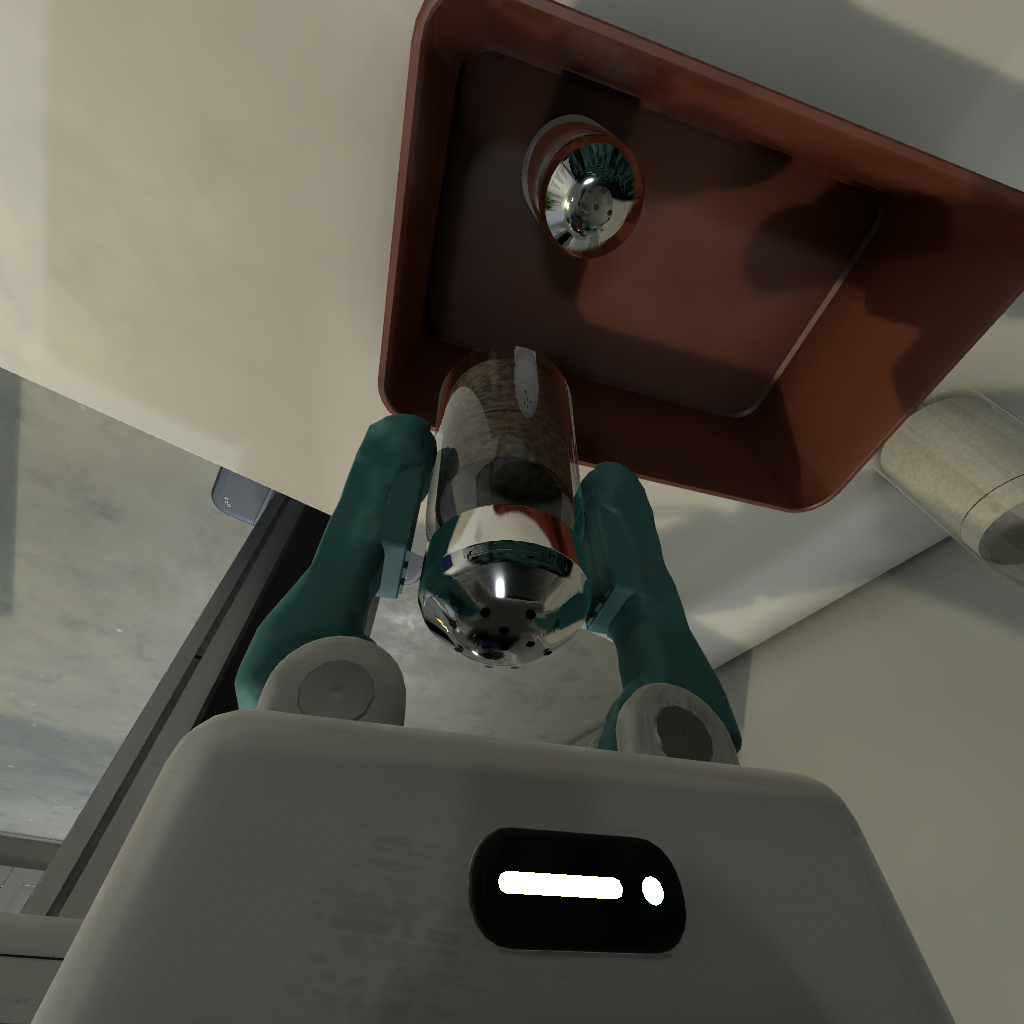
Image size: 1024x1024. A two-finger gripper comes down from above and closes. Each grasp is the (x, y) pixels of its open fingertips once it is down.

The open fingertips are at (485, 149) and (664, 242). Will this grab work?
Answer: Yes

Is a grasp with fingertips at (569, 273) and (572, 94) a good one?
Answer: Yes

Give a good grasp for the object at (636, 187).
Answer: [[511, 194], [657, 193]]

